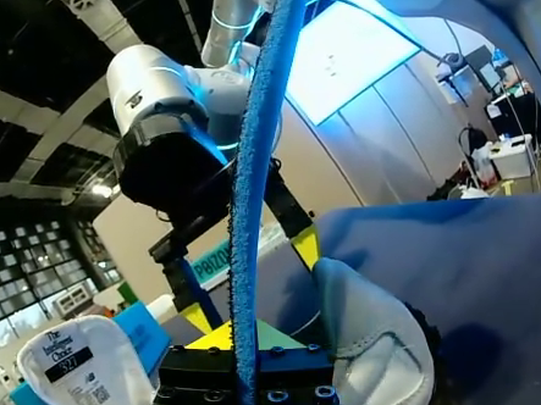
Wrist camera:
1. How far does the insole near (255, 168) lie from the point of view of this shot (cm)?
6.7
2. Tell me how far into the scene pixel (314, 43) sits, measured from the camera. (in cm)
162.6
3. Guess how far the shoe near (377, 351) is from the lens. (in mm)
82
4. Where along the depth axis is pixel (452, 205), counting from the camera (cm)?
32.2
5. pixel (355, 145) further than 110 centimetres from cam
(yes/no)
yes
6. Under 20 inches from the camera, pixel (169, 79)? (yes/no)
yes
